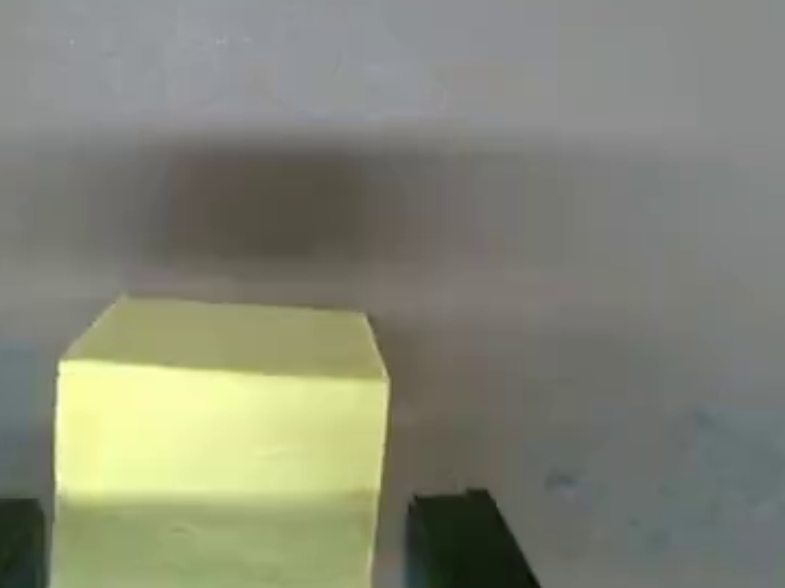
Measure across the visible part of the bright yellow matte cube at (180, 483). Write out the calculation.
Real size ~ 5.9 cm
Edge pixels: (56, 475), (377, 496)
Apparent size = sqrt((377 - 56)**2 + (496 - 475)**2) = 322 px
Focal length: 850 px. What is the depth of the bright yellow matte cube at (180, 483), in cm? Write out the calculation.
Depth = focal length * real size / apparent size = 850 * 5.9 / 322 = 15.6 cm
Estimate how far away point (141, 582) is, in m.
0.158
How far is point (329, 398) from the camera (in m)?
0.154
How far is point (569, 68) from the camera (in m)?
0.206
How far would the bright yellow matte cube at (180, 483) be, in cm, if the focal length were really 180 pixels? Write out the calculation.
Depth = focal length * real size / apparent size = 180 * 5.9 / 322 = 3.3 cm
